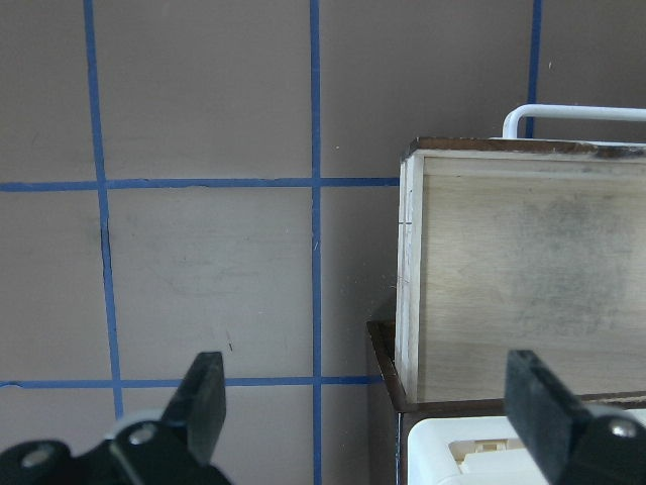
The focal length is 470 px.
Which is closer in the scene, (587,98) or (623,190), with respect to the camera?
(623,190)

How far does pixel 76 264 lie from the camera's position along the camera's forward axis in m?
0.537

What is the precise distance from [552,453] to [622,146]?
34.4cm

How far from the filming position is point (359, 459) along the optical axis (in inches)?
22.87

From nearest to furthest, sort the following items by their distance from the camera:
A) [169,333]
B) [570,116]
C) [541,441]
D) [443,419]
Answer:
[541,441], [443,419], [570,116], [169,333]

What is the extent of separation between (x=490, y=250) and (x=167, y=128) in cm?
36.1

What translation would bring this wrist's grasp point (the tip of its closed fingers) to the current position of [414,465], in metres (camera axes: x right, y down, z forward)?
(0.046, 0.115, 0.164)

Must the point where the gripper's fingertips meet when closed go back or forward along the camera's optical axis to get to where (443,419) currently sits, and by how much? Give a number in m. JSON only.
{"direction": "forward", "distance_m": 0.183}

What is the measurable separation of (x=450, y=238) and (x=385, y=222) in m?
0.123

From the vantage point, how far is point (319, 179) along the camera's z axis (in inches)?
20.89

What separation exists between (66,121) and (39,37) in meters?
0.090

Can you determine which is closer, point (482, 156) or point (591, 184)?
point (482, 156)

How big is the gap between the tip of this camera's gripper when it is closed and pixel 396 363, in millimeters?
282

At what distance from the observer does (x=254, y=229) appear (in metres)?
0.537

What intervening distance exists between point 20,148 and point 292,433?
45.1 cm

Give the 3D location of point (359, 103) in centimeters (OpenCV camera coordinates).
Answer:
(3.2, -15.2, 52.0)

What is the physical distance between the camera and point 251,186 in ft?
1.735

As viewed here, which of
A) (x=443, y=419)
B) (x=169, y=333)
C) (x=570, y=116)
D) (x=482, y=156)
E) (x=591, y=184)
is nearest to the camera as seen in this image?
(x=443, y=419)

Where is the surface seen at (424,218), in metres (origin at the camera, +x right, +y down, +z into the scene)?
(0.085, -0.021, 0.428)

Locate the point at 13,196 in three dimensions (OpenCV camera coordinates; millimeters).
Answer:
(-353, -50, 524)

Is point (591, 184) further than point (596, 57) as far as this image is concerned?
No

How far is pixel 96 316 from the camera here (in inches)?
21.52

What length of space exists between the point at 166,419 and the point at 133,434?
0.47 inches

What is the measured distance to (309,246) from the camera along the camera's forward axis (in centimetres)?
54.1

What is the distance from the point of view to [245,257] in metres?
0.541

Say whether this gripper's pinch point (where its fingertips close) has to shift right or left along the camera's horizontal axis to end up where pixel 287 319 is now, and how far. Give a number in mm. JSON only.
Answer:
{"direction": "left", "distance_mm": 62}

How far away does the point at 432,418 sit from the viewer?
34.6 cm
